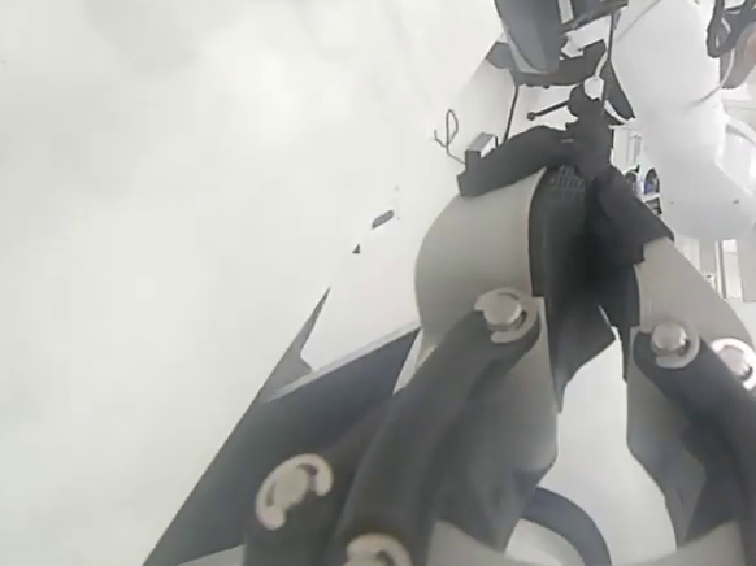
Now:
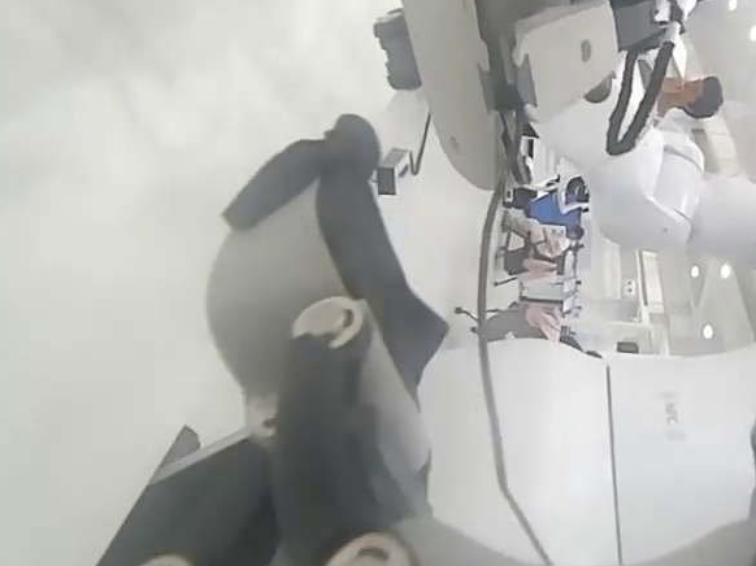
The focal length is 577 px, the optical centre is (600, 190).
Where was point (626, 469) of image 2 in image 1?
hidden
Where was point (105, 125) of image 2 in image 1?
[262, 52]
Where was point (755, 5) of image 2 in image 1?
out of view
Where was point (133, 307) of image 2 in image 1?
[278, 201]
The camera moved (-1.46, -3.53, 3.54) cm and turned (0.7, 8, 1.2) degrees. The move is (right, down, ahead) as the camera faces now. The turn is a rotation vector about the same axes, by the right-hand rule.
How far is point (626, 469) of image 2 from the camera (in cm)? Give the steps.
Match in image 1: hidden, so can't triangulate
Depth: about 35.3 cm
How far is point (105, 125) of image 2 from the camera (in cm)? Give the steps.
Match in image 1: (262, 52)
Lens distortion: small
With the camera's turn undone = (262, 52) rotated by (-0.7, -8, -1.2) degrees = (141, 55)
Parallax in y = 55 - 125 = -70 px
Pixels from centre = 55 - 190 = -135 px
Depth = (focal length * move down - pixels from centre * move ahead) / parallax = (577 * (-3.53) - (-135) * 3.54) / (-70) = (-2036.81 - (-477.9)) / (-70) = -1558.91 / (-70) = 22.3 cm
